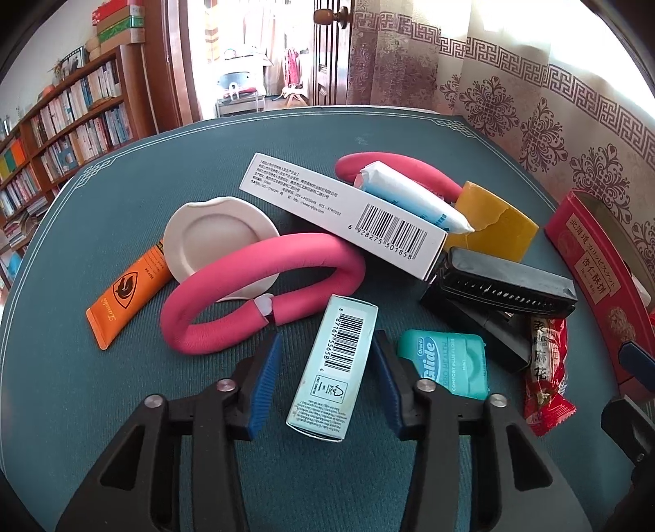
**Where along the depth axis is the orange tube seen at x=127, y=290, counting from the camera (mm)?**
122 millimeters.

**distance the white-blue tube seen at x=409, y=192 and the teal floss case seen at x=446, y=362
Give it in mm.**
83 millimeters.

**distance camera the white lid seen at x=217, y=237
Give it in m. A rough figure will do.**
0.12 meters.

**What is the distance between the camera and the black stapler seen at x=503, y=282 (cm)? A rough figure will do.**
10 centimeters.

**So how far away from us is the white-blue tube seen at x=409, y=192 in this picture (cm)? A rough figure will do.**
11 centimeters.

